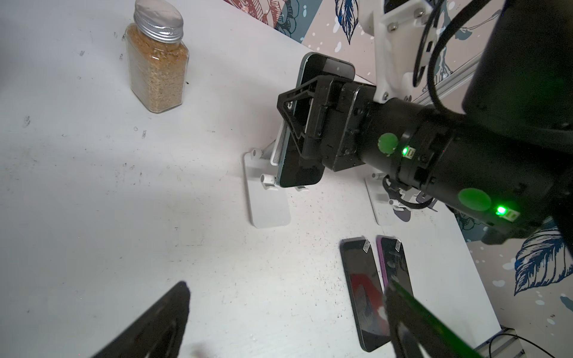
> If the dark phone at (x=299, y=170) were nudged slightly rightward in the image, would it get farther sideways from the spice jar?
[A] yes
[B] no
A
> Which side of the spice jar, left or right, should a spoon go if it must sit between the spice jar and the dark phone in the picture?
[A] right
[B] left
A
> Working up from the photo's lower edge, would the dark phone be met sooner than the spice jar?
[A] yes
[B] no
A
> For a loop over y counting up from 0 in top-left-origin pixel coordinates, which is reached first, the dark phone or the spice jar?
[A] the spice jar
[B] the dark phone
A
